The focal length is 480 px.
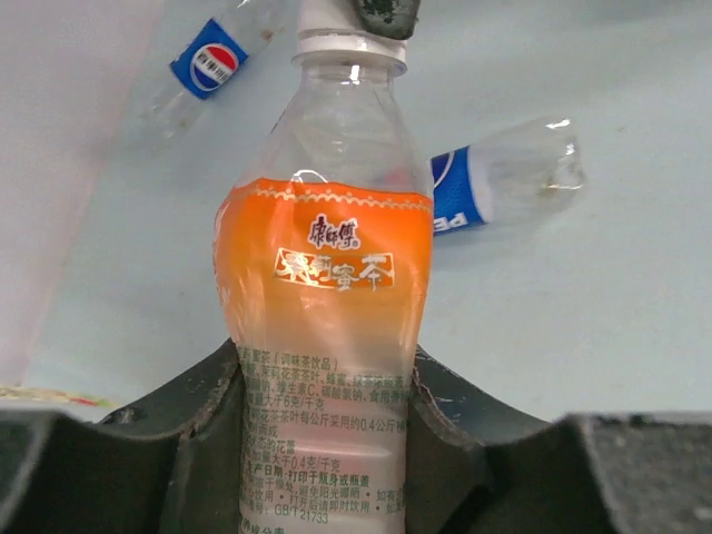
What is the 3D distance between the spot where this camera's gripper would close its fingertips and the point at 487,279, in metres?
0.227

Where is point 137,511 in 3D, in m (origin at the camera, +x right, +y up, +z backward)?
(-0.025, -0.028, -0.054)

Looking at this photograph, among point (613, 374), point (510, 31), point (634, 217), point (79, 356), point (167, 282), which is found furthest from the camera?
point (79, 356)

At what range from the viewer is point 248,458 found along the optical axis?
0.096m

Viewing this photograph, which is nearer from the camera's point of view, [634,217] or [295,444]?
[295,444]

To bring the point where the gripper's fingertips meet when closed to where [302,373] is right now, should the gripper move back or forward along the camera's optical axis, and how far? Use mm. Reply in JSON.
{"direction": "back", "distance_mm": 59}

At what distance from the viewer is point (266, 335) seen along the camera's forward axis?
0.299 feet

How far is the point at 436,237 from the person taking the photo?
379 mm

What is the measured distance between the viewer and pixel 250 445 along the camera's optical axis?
9.2 centimetres

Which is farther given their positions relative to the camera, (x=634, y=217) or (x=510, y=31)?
(x=510, y=31)

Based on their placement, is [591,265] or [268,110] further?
[268,110]

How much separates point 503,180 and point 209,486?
34.0 cm

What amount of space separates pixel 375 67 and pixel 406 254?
5.4 cm

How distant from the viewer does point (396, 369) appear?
94mm

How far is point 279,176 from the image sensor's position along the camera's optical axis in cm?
9.9

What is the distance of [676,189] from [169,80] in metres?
0.596

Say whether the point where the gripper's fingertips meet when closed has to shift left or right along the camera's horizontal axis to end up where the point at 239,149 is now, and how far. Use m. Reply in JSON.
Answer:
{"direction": "left", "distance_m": 0.120}

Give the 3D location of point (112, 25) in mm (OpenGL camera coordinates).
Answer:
(-352, 350, -671)

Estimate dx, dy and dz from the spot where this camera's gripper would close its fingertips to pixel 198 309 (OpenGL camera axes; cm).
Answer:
(-15.2, -2.6, -33.3)

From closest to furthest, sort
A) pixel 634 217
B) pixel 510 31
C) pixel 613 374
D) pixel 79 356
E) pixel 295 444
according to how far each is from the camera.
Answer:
pixel 295 444 < pixel 613 374 < pixel 634 217 < pixel 510 31 < pixel 79 356

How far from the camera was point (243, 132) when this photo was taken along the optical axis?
20.88 inches

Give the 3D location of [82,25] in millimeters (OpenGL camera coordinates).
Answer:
(-377, 333, -636)

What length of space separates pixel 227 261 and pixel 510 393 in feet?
0.893

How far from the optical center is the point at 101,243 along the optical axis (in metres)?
0.605

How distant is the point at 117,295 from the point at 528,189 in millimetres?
466

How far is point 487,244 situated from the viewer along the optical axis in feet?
1.176

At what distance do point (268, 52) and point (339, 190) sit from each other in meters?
0.520
